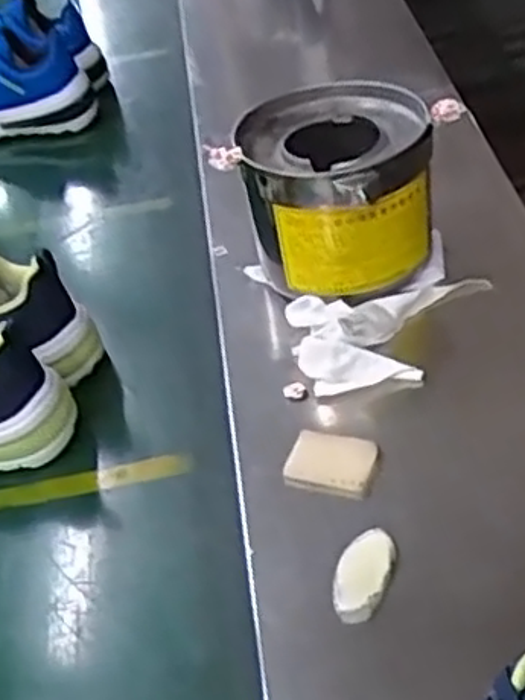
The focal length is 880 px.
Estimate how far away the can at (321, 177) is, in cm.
66.9
